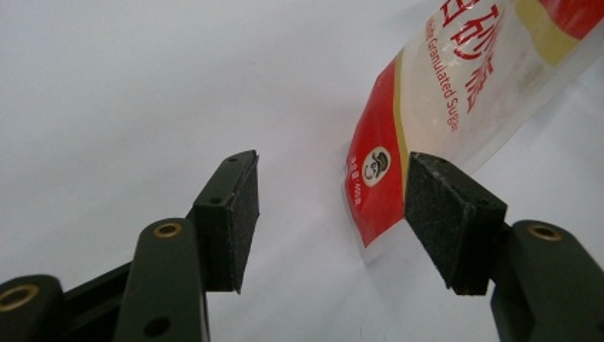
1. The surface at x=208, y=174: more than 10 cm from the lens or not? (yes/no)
yes
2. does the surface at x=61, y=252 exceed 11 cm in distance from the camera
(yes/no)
yes
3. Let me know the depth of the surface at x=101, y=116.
18.7 cm
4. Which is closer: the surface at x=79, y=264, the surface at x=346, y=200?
the surface at x=79, y=264
